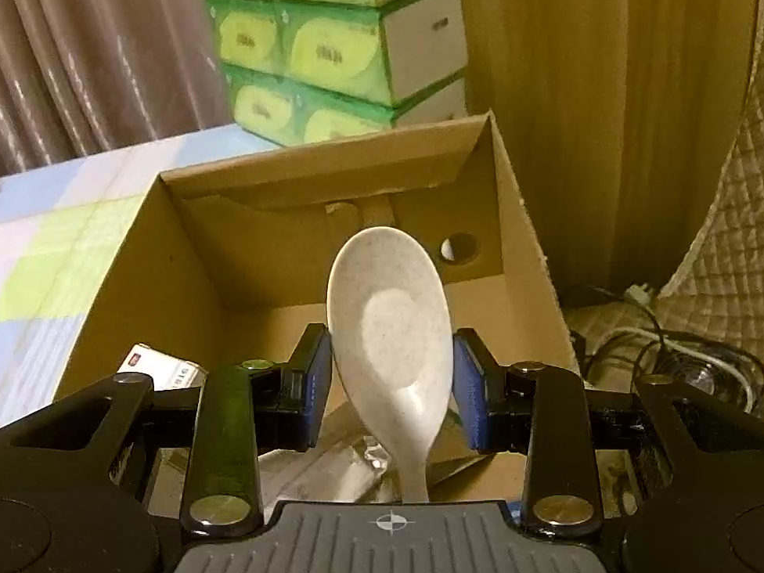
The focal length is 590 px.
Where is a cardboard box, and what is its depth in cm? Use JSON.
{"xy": [398, 49], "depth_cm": 42.5}
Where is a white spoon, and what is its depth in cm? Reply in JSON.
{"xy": [390, 325], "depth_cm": 14.9}
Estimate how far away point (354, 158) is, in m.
0.339
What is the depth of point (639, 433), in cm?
8.1
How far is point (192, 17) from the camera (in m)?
1.422
